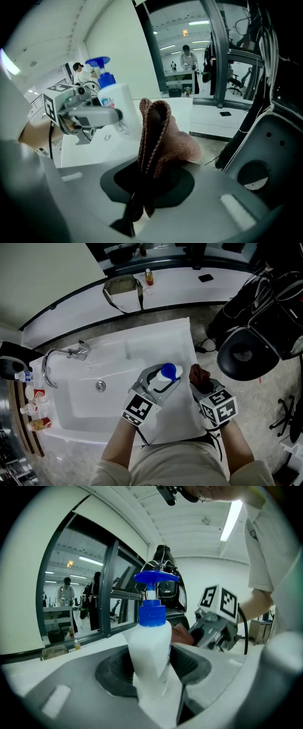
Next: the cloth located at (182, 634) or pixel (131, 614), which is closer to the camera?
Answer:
The closer one is the cloth located at (182, 634).
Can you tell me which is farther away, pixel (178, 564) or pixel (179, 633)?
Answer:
Pixel (178, 564) is the farther one.
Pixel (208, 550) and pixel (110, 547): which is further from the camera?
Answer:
Pixel (208, 550) is the farther one.
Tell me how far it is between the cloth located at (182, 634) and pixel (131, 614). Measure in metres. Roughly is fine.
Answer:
Best guess: 1.7 m.
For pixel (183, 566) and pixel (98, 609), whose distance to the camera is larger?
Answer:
The farther one is pixel (183, 566).
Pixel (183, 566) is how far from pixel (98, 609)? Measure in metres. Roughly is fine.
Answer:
They're about 2.7 m apart.
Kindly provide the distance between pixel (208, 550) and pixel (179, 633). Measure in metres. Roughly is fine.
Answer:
It comes to 3.1 m.
